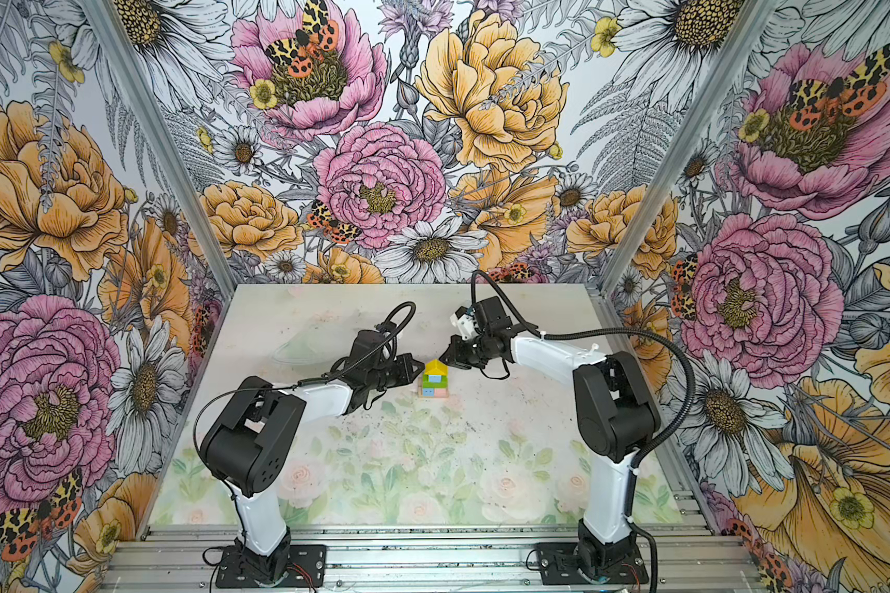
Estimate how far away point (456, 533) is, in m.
0.820
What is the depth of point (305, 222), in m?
1.084
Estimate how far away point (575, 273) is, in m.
1.255
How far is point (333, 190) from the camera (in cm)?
101.4
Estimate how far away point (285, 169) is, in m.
0.968
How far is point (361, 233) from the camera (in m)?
1.118
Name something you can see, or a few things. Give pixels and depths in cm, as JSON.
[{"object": "aluminium rail frame", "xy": [360, 559], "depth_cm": 77.6}]
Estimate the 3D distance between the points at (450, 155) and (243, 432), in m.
0.775
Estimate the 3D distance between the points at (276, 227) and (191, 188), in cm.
22.1
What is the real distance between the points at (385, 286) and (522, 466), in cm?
66.3
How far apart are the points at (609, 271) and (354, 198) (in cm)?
80.1
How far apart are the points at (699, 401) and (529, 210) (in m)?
0.616
